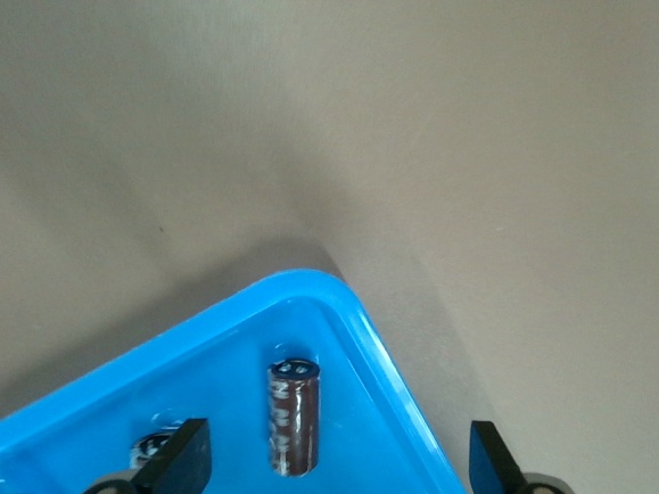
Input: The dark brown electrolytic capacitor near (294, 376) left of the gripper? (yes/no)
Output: Yes.
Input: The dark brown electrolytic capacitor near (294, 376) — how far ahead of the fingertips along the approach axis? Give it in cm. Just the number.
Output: 8.2
